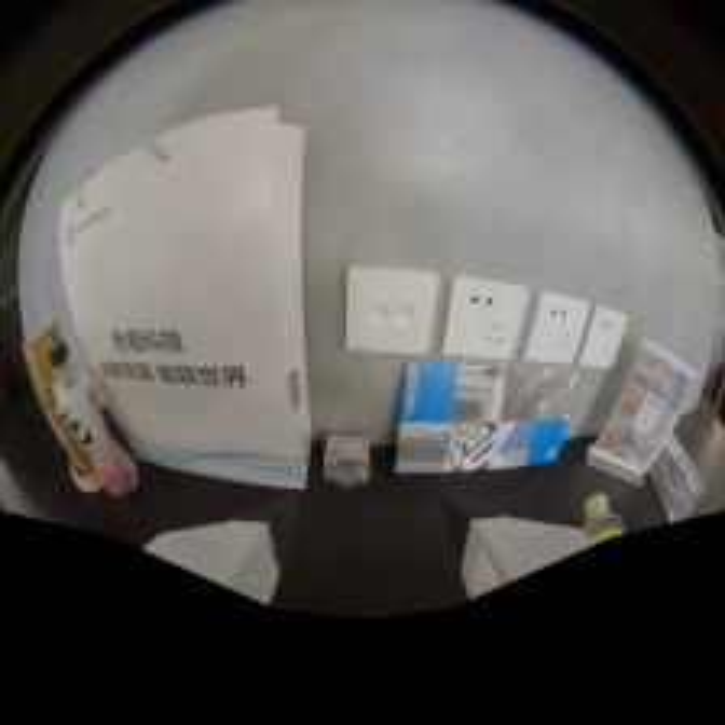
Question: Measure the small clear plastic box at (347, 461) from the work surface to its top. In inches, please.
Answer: It stands 1.0 inches high.

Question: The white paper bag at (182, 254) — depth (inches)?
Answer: About 5.9 inches from the camera.

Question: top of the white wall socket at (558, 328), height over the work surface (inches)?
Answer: Its top is 8.6 inches up.

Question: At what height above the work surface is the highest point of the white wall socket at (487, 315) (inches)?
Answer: Its top is 8.7 inches up.

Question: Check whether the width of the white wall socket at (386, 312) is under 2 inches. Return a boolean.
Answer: False

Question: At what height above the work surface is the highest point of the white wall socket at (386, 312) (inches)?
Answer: Its top is 8.7 inches up.

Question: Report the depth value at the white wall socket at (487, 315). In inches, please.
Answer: Roughly 10.5 inches.

